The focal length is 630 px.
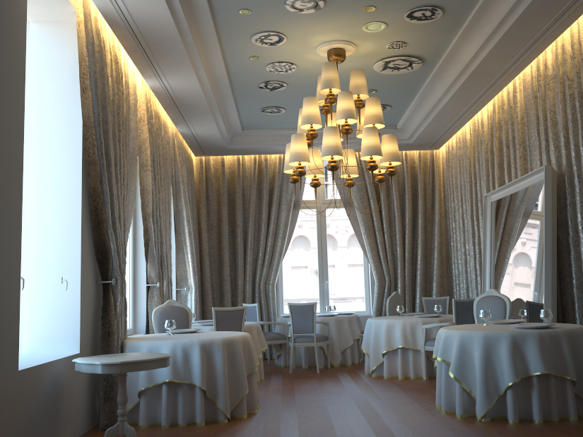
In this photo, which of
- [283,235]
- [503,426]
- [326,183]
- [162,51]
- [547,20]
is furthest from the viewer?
[326,183]

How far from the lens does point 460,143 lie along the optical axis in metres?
11.6

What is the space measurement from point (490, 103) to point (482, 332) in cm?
502

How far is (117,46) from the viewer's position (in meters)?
7.36

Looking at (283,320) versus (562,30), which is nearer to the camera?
(562,30)

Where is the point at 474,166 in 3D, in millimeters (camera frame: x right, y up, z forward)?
(3155, 889, 10745)

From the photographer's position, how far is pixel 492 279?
903 cm

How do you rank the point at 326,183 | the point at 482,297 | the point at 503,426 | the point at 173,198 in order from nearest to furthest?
the point at 503,426 → the point at 482,297 → the point at 173,198 → the point at 326,183

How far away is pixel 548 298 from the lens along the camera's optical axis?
6981 millimetres

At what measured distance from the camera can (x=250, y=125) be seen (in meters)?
11.4

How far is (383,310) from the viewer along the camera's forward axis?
40.1 ft

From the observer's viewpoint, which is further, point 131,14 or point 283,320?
point 283,320

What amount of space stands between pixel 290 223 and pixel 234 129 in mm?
2344

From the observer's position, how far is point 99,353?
6.59m

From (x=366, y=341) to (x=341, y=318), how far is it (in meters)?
1.34

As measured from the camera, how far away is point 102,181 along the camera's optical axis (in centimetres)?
632

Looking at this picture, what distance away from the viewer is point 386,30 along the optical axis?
24.3ft

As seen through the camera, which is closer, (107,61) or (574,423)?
(574,423)

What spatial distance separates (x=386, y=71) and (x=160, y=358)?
5.31 m

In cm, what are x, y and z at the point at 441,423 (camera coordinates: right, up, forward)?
(140, -192, 585)

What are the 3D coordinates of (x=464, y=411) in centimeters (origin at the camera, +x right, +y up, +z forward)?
(169, -188, 610)

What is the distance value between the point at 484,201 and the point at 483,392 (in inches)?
161

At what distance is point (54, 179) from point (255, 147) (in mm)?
6178
